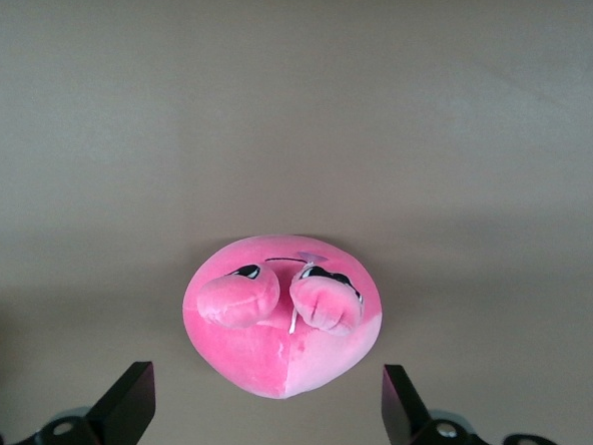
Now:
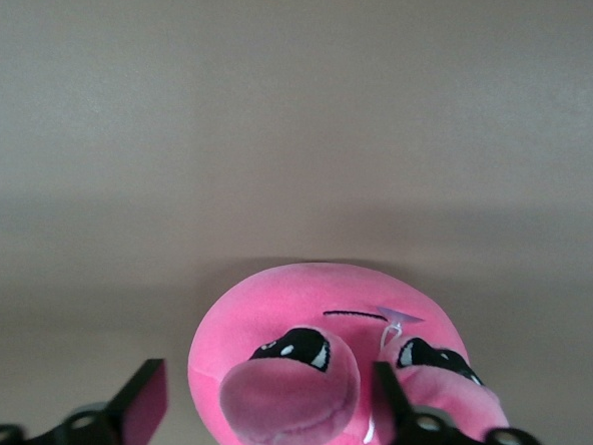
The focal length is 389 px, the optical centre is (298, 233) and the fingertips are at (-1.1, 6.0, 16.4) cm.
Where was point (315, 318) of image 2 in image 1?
[261, 264]
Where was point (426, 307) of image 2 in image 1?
[338, 258]
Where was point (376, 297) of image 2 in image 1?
[301, 249]
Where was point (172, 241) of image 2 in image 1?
[167, 229]
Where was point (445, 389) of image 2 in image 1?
[321, 285]
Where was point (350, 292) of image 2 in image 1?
[284, 247]
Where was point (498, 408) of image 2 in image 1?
[354, 299]
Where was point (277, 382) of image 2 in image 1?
[225, 282]
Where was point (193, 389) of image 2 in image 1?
[189, 324]
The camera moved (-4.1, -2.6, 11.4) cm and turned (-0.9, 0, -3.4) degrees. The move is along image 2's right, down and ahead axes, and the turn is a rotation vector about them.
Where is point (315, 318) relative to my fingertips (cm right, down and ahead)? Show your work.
In image 1: (261, 264)
Lens distortion: small
Corrected for the turn = (261, 264) rotated by (0.9, 0, 3.4) degrees = (259, 256)
Parallax in y = 256 - 318 = -62 px
Pixels from centre = 256 - 233 = 23 px
Depth = (focal length · move down - pixels from centre · move ahead) / parallax = (389 · (-2.6) - 23 · 11.4) / (-62) = (-1011.4 - 262.2) / (-62) = -1273.6 / (-62) = 20.5 cm
Right of the camera = (x - centre x) · depth / focal length = (315 - 298) · 20.5 / 389 = 0.9 cm
Down from the camera = (y - centre y) · depth / focal length = (318 - 233) · 20.5 / 389 = 4.5 cm
From the fingertips = (right, down, depth) - fingertips = (0.9, 4.5, 20.5) - (-1.1, 6.0, 16.4) = (2.0, -1.5, 4.1) cm
Between the fingers? no
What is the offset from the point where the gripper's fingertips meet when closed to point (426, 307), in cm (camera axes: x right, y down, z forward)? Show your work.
In image 1: (338, 258)
Lens distortion: small
Corrected for the turn = (338, 258) rotated by (0.9, 0, 3.4) degrees = (337, 254)
Parallax in x = 337 - 426 = -89 px
Pixels from centre = 337 - 298 = 39 px
Depth = (focal length · move right - pixels from centre · move ahead) / parallax = (389 · (-4.1) - 39 · 11.4) / (-89) = (-1594.9 - 444.6) / (-89) = -2039.5 / (-89) = 22.9 cm
Right of the camera = (x - centre x) · depth / focal length = (426 - 298) · 22.9 / 389 = 7.5 cm
Down from the camera = (y - centre y) · depth / focal length = (307 - 233) · 22.9 / 389 = 4.4 cm
From the fingertips = (right, down, depth) - fingertips = (7.5, 4.4, 22.9) - (-1.1, 6.0, 16.4) = (8.6, -1.6, 6.5) cm
Between the fingers? no
